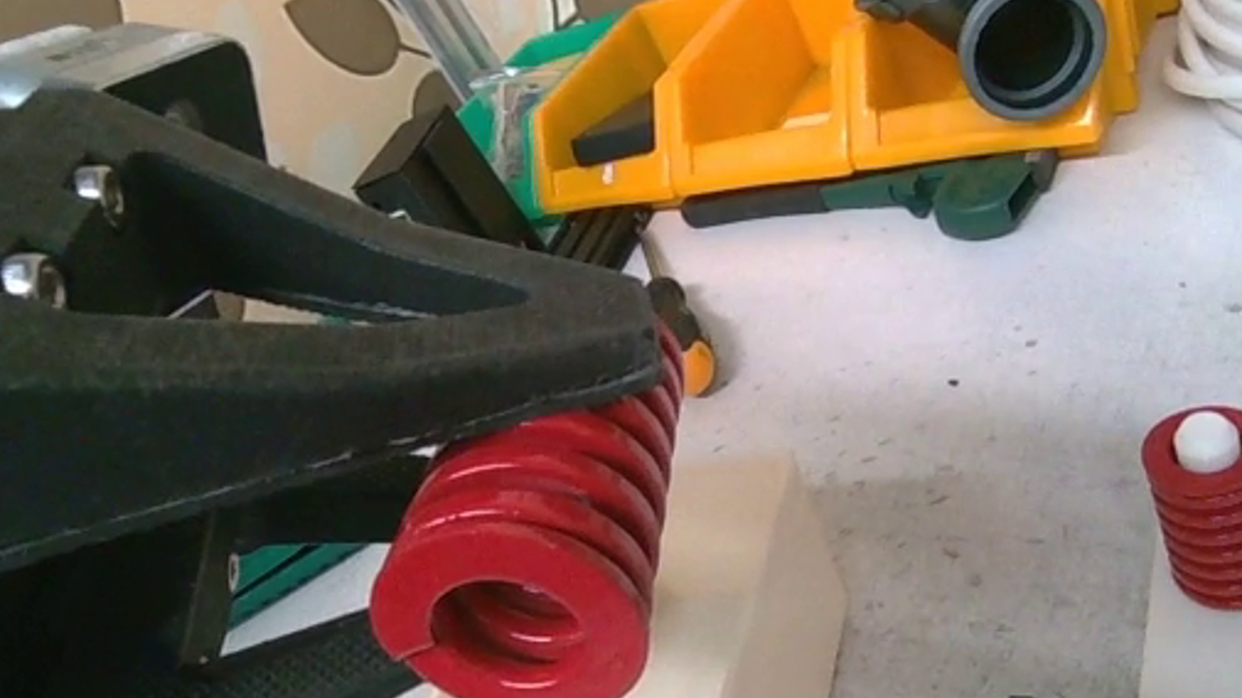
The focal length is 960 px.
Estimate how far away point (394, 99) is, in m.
0.788
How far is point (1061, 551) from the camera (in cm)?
31.1
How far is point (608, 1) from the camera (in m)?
0.707
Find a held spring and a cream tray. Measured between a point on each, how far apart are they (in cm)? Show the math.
Held spring: pixel (530, 546), depth ≈ 9.2 cm
Cream tray: pixel (768, 657), depth ≈ 27.3 cm
Gap across the image ≈ 7.3 cm
Depth gap = 27.3 - 9.2 = 18.1 cm
Straight-line distance = √(gap across the image² + depth gap²) = √(7.3² + 18.1²) = 19.5 cm
